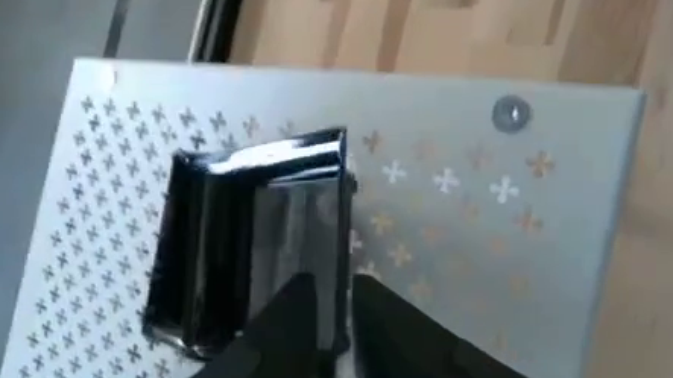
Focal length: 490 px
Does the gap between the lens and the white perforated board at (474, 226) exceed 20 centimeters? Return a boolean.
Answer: false
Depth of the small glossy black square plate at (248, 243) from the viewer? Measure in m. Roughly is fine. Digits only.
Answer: 0.14
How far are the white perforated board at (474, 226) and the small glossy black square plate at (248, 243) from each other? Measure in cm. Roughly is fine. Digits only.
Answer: 6
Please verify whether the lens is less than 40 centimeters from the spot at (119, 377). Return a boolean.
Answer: true
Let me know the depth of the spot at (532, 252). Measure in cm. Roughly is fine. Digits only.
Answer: 13
